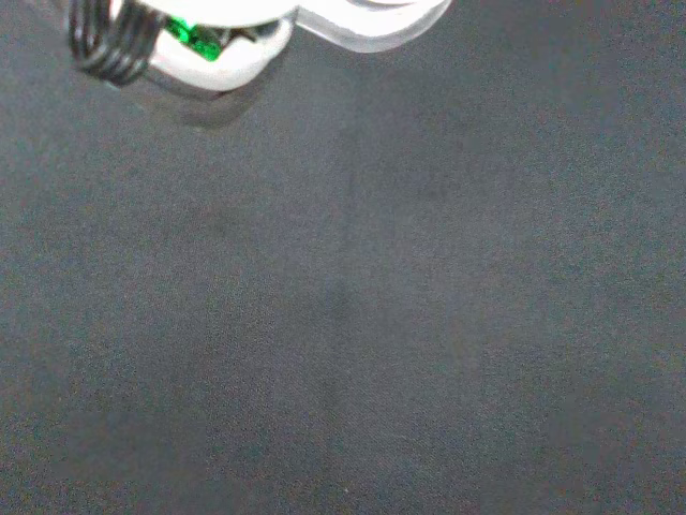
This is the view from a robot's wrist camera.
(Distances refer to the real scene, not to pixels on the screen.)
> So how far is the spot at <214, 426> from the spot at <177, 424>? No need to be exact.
11 mm
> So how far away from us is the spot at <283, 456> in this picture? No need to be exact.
203 mm
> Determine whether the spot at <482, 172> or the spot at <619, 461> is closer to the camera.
the spot at <619, 461>
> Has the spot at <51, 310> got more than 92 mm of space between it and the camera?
yes
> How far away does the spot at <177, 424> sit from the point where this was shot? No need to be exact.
202 mm
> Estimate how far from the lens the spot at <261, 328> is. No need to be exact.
220 mm
